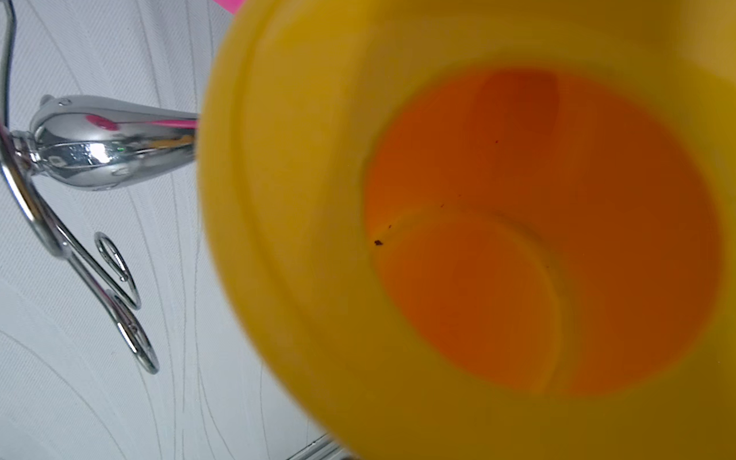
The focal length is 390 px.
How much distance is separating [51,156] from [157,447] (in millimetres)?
569

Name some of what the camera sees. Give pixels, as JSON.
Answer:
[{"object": "yellow watering can", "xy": [598, 455]}]

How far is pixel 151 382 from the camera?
576 mm

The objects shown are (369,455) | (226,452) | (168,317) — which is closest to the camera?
(369,455)

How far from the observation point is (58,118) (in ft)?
0.711

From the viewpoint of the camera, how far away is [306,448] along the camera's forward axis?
32.54 inches

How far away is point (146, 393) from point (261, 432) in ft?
0.805

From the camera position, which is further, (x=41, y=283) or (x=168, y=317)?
(x=168, y=317)

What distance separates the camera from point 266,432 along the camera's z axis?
746 millimetres

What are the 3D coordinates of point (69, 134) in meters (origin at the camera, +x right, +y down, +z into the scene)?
(-0.152, -0.044, 0.215)

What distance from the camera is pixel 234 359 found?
2.093 ft

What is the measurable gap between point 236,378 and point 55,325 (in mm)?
263

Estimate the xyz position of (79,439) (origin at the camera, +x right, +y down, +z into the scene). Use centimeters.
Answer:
(-39.8, 27.4, 54.6)

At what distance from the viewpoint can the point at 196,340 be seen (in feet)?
1.926

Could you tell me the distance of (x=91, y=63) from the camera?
38.9 cm

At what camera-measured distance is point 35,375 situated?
1.595ft

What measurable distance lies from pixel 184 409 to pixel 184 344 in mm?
122

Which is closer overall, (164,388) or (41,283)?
(41,283)
